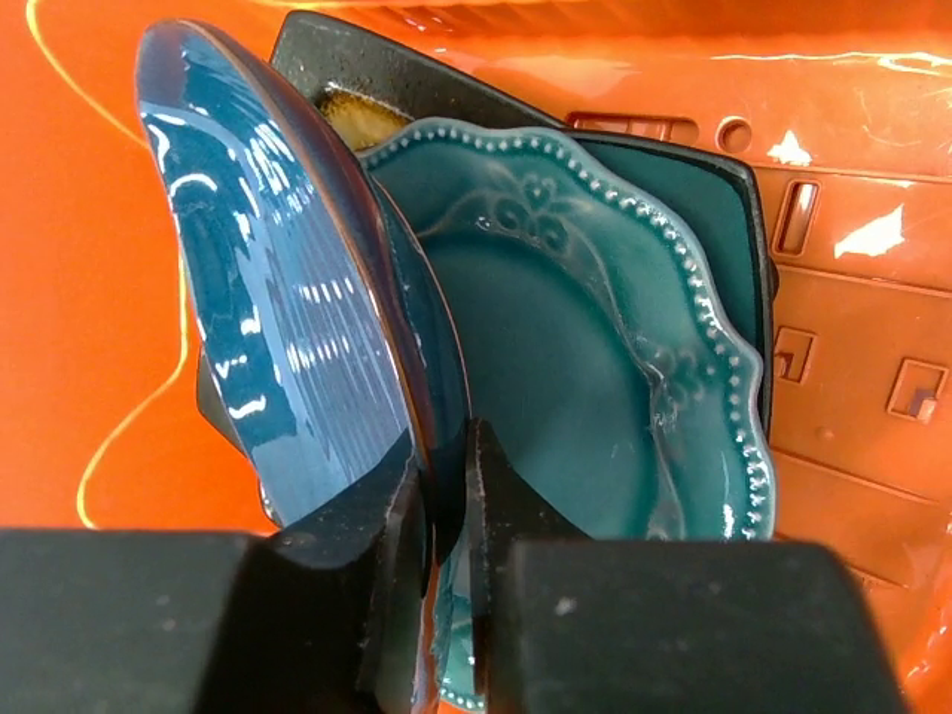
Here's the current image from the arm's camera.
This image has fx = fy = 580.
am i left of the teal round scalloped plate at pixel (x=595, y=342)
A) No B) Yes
B
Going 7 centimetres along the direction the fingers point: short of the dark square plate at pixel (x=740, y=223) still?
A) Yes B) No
B
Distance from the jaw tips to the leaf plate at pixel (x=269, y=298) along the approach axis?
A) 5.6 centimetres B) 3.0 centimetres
A
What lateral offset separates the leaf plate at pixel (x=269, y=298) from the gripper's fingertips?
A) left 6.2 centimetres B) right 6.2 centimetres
A
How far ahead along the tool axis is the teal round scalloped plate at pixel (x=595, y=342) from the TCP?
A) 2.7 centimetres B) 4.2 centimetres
A
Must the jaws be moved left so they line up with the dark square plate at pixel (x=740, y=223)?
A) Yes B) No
B
